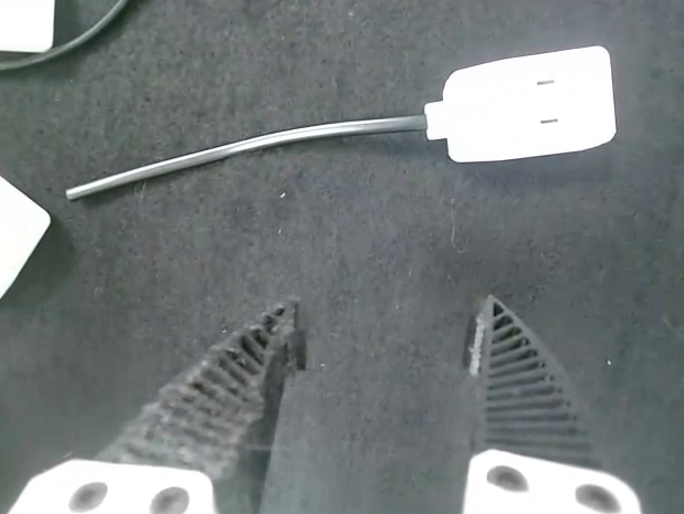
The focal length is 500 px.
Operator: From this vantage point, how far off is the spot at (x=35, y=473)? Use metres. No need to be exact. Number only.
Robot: 0.19
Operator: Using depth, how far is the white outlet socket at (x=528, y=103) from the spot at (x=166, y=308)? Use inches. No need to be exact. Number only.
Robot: 6
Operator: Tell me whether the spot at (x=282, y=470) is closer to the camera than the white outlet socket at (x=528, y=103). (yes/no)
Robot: no
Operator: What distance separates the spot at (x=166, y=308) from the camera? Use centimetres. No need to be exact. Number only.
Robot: 18
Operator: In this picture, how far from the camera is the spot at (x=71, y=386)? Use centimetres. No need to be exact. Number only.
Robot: 19
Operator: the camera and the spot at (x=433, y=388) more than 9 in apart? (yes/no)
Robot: no
